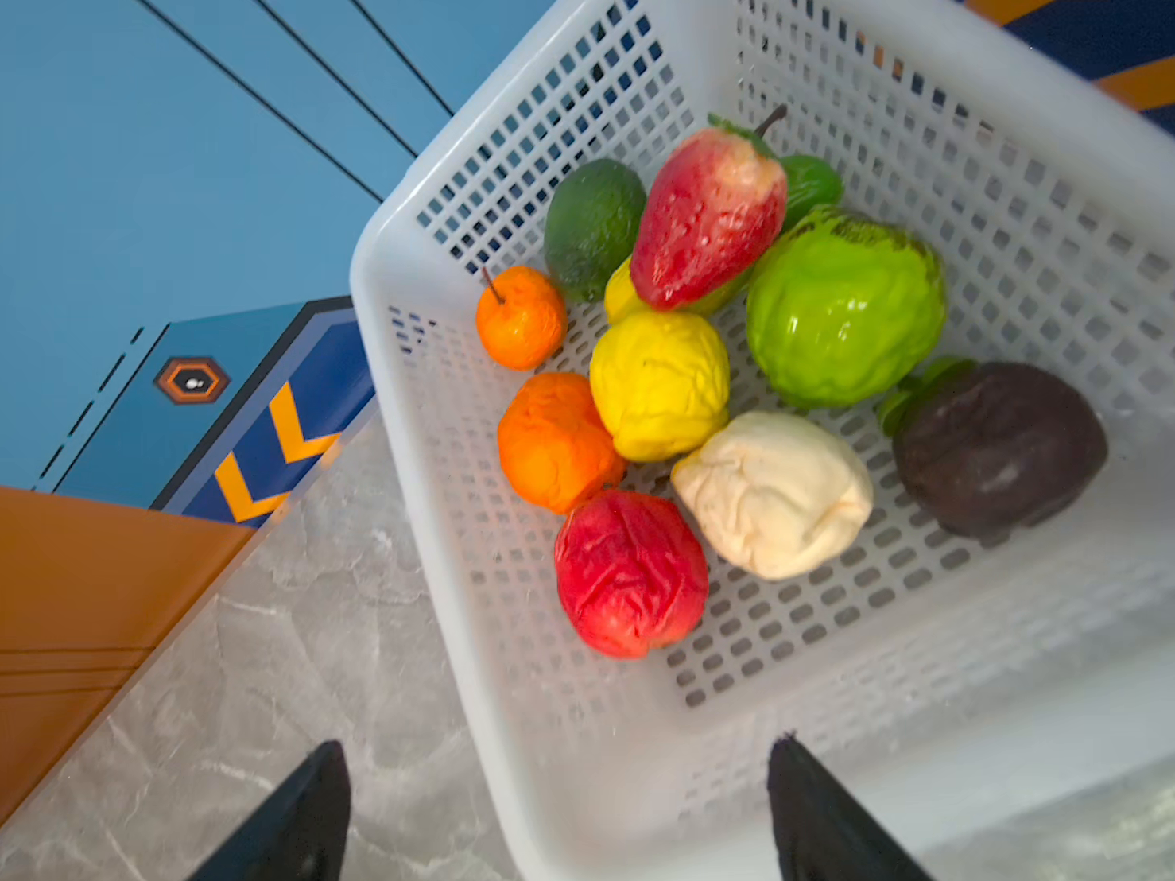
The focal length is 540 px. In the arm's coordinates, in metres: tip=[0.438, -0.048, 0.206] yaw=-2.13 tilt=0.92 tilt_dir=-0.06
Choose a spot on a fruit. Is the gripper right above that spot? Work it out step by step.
Fruit: at (721, 371)
Where the gripper would land: (769, 689)
Gap right in the picture ≈ 0.002 m
Gap up in the picture ≈ 0.132 m
Picture right, in the arm's axes = (cos(yaw), sin(yaw)) = (cos(-2.13), sin(-2.13)) = (-0.531, -0.848)
Picture up, in the arm's axes = (-sin(yaw), cos(yaw)) = (0.848, -0.531)
Move = gap right × picture right + gap up × picture up = 0.002 × (-0.531, -0.848) + 0.132 × (0.848, -0.531) = (0.111, -0.072) m
New position = tip + move = (0.438, -0.048) + (0.111, -0.072) = (0.549, -0.120) m
Distance to move = √(0.111² + (-0.072)²) = 0.132 m
Lined up (within 0.02 m)? 0.132 ≥ 0.02, so no
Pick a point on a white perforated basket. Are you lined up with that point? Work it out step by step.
White perforated basket: at (1052, 206)
Where the gripper would land: (769, 689)
Gap right in the picture ≈ 0.116 m
Gap up in the picture ≈ 0.140 m
Picture right, in the arm's axes = (cos(yaw), sin(yaw)) = (cos(-2.13), sin(-2.13)) = (-0.531, -0.848)
Picture up, in the arm's axes = (-sin(yaw), cos(yaw)) = (0.848, -0.531)
Move = gap right × picture right + gap up × picture up = 0.116 × (-0.531, -0.848) + 0.140 × (0.848, -0.531) = (0.057, -0.173) m
New position = tip + move = (0.438, -0.048) + (0.057, -0.173) = (0.495, -0.221) m
Distance to move = √(0.057² + (-0.173)²) = 0.182 m
Lined up (within 0.02 m)? 0.182 ≥ 0.02, so no
